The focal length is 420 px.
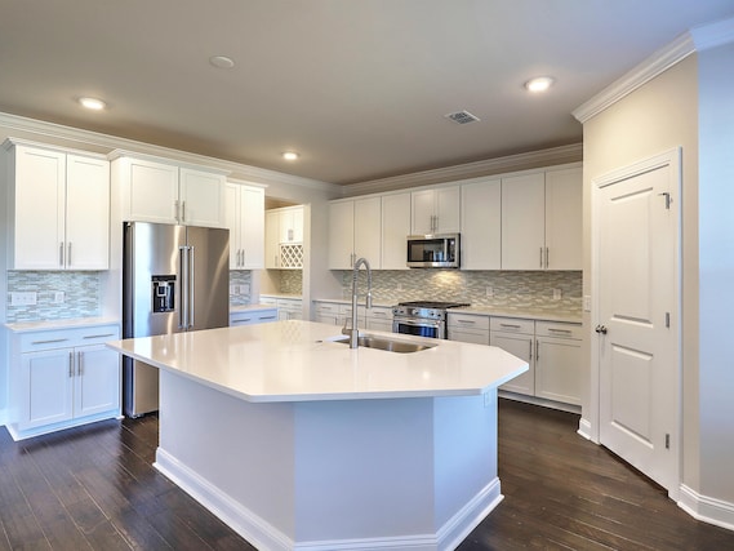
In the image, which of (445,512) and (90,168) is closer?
(445,512)

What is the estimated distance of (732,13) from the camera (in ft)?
6.68

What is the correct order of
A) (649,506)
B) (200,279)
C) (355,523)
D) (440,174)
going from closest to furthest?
(355,523) → (649,506) → (200,279) → (440,174)

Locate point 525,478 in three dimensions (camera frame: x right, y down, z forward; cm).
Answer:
(100, 128, 262)

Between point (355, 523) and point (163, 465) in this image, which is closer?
point (355, 523)

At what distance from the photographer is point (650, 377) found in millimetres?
2588

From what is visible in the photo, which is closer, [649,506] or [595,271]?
[649,506]

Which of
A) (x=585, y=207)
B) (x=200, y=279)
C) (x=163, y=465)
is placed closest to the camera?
(x=163, y=465)

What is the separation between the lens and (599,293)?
10.2 feet

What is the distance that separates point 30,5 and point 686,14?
10.8 ft

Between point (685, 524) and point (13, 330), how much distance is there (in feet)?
15.4

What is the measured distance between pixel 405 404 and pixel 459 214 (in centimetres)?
336

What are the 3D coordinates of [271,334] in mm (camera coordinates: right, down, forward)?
(-654, 408, 2935)

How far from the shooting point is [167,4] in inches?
82.9

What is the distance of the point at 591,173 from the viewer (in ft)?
10.6

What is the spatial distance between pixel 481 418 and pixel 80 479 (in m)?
2.49

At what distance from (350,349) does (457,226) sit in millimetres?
2892

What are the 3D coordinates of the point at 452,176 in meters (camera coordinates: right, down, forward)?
(1.08, -1.25, 5.27)

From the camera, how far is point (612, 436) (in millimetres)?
2980

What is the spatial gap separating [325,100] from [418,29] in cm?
112

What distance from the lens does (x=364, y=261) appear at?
2483 millimetres

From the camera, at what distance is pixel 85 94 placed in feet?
10.5

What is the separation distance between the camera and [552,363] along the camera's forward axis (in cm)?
391
